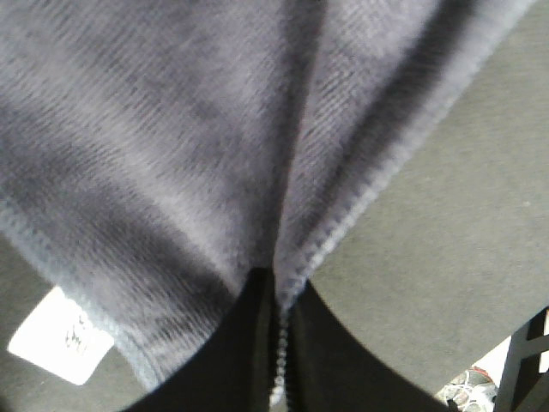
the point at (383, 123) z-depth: 5.1 inches.
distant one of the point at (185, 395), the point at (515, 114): The point at (515, 114).
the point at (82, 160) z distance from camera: 4.4 inches.
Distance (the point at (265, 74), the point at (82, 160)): 2.1 inches.
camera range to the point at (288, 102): 4.8 inches.
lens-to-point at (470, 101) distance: 5.2 inches.
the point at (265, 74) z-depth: 4.6 inches.
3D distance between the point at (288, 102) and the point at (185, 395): 3.3 inches.
